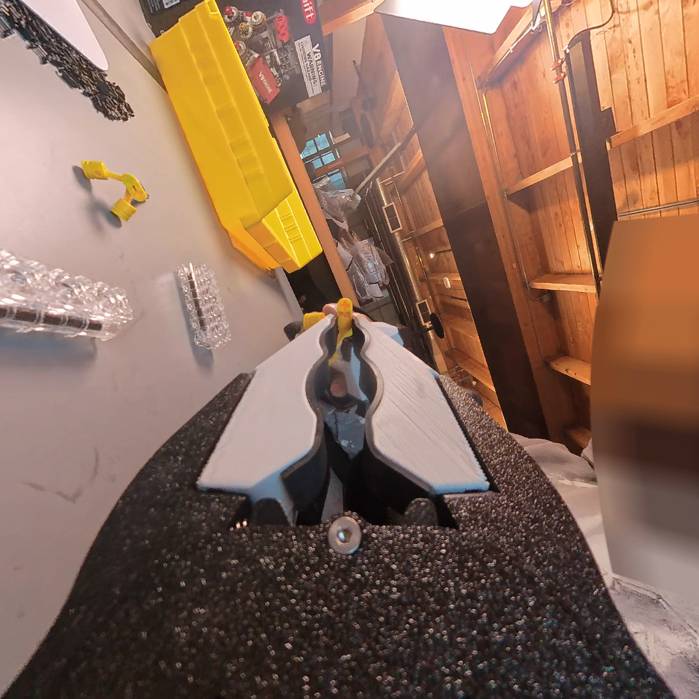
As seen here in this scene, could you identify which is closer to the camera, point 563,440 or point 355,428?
point 355,428

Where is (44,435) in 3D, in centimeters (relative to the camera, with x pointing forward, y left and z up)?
(10.0, 10.4, -2.9)

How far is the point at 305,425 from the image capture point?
0.078m

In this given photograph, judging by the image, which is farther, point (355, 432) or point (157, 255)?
point (355, 432)

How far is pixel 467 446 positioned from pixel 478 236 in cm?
443.1

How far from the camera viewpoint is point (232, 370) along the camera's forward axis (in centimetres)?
24.8

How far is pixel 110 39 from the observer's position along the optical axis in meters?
0.278

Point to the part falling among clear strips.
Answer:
(202, 306)

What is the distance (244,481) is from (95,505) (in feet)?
0.278

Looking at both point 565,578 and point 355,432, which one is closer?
point 565,578

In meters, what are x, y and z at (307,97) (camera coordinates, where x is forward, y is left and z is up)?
(0.589, 0.085, 0.507)

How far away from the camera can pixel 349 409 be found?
324mm

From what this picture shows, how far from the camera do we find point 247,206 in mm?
365

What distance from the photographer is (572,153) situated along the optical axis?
245.5cm

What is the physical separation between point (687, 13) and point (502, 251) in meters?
2.239

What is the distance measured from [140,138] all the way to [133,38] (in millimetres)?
208

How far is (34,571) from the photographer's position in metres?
0.084

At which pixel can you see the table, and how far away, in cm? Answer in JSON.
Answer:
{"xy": [94, 397], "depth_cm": 12.2}

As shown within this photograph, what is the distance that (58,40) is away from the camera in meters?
0.192
